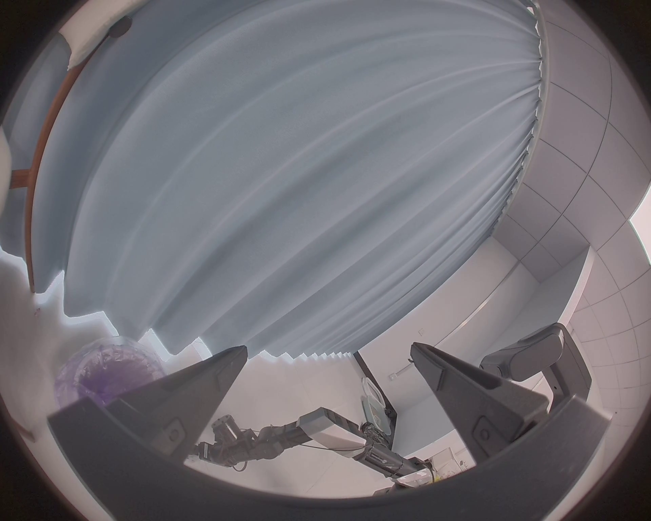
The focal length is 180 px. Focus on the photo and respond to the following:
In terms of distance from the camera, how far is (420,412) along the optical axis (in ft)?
5.53

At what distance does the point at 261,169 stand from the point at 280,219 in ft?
0.49

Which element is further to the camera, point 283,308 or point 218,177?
point 283,308

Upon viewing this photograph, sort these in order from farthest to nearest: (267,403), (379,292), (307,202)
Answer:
(379,292) > (267,403) > (307,202)

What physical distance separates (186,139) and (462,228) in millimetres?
1390

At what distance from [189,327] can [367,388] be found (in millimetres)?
2079

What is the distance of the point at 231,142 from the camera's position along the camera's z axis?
0.802 feet

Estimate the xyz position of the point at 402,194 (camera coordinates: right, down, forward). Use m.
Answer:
(0.249, -0.219, 0.523)

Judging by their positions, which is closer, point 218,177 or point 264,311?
point 218,177

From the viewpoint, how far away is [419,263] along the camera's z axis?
3.199 ft

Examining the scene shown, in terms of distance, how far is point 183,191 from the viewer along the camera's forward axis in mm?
261

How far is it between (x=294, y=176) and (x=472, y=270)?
2712mm

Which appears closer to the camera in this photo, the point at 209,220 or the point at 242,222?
the point at 209,220

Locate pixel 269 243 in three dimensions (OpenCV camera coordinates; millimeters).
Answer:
(-132, -43, 403)

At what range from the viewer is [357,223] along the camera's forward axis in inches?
21.17

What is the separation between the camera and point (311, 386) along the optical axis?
42.52 inches

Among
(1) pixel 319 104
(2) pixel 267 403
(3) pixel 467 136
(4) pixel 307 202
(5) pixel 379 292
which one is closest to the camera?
(1) pixel 319 104

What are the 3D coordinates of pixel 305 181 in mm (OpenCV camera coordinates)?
(-45, -180, 375)

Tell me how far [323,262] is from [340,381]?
4.875 ft

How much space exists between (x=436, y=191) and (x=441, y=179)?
50 millimetres

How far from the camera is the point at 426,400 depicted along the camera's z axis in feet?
5.66

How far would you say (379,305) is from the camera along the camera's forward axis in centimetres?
117.2

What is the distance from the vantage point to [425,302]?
220.6 centimetres
